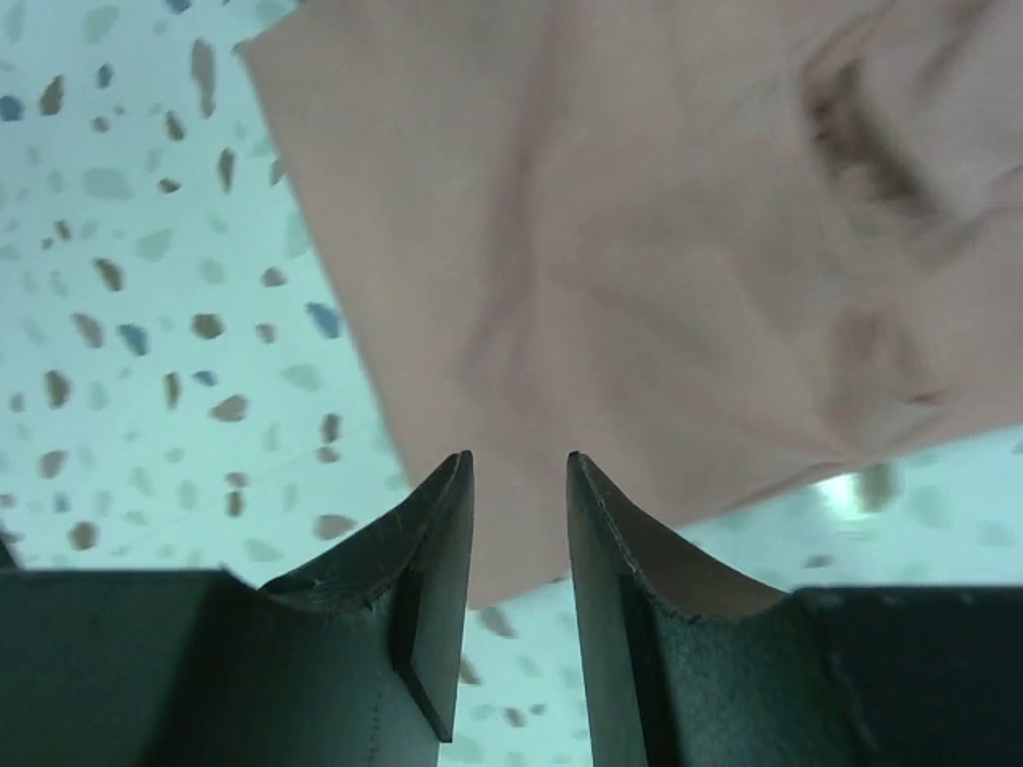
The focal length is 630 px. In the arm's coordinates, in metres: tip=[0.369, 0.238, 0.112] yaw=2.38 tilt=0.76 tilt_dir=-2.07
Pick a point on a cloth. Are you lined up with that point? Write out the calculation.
Cloth: pixel (694, 243)
Spot straight below the gripper: (584, 401)
Offset right in the picture ≈ 0.040 m
Offset up in the picture ≈ 0.061 m
Picture right, in the arm's axes = (cos(yaw), sin(yaw)) = (cos(2.38), sin(2.38)) = (-0.724, 0.690)
Picture up, in the arm's axes = (-sin(yaw), cos(yaw)) = (-0.690, -0.724)
Move = offset right × picture right + offset up × picture up = 0.040 × (-0.724, 0.690) + 0.061 × (-0.690, -0.724) = (-0.071, -0.017) m
Goal = tip + move = (0.369, 0.238) + (-0.071, -0.017) = (0.298, 0.221) m
Length of the move = √((-0.071)² + (-0.017)²) = 0.073 m
Lined up (within 0.02 m)? 0.073 ≥ 0.02, so no
